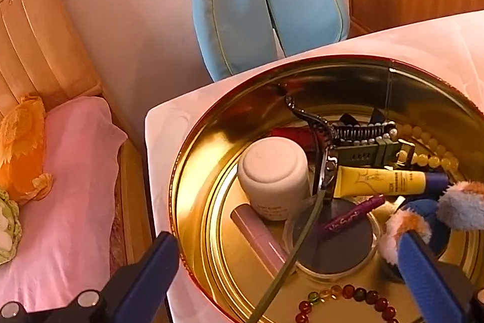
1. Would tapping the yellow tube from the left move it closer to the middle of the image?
no
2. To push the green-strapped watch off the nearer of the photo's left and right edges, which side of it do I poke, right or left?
left
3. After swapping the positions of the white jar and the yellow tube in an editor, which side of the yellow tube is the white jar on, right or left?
right
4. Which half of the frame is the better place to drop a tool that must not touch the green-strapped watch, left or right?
left
